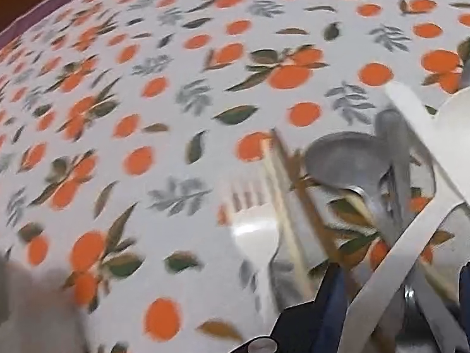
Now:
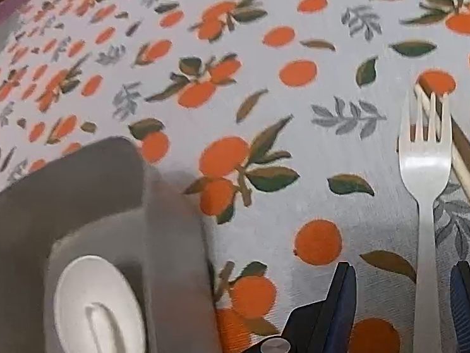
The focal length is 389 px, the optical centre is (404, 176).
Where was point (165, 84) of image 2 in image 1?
[42, 188]
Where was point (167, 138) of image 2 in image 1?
[46, 239]
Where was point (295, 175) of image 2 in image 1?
[140, 260]
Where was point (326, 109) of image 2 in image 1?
[161, 192]
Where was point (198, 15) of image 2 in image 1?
[65, 114]
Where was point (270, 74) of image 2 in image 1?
[118, 165]
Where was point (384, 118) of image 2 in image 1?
[209, 192]
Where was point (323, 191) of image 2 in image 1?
[163, 271]
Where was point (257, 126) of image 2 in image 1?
[110, 218]
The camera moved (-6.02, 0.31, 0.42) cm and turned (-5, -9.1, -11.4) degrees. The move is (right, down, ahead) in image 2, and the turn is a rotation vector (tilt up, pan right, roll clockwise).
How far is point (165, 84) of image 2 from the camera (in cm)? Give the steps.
Same point in image 1: (42, 188)
Lens distortion: too large to triangulate
Depth by eye ≈ 21.2 cm
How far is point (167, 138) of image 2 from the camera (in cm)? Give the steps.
Same point in image 1: (46, 239)
Lens distortion: too large to triangulate
Depth by eye ≈ 19.1 cm
